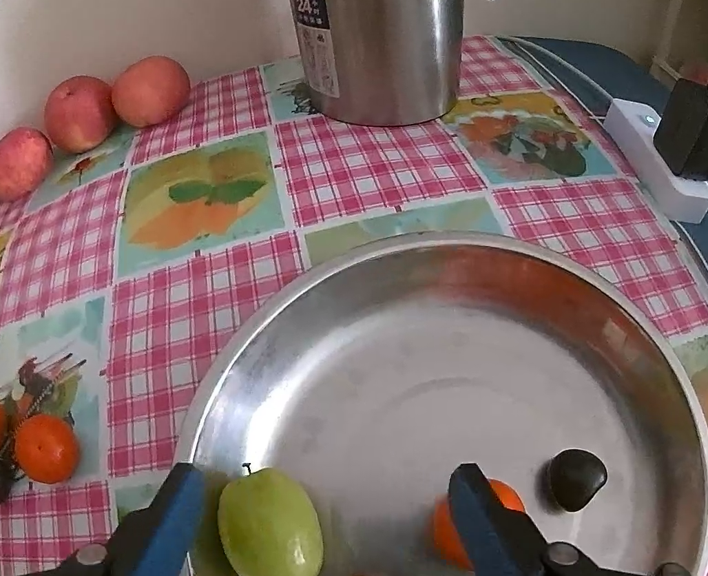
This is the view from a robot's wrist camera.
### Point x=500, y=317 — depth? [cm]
approx. 20.0 centimeters

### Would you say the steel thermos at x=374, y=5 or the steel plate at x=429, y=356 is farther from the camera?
the steel thermos

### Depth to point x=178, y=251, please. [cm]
approx. 24.6 centimeters

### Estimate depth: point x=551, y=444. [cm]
approx. 16.8 centimeters

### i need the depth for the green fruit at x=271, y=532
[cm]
approx. 12.6 centimeters

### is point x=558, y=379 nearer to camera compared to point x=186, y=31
yes

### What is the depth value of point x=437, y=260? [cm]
approx. 19.6 centimeters

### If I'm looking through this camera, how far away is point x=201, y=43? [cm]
approx. 35.4 centimeters

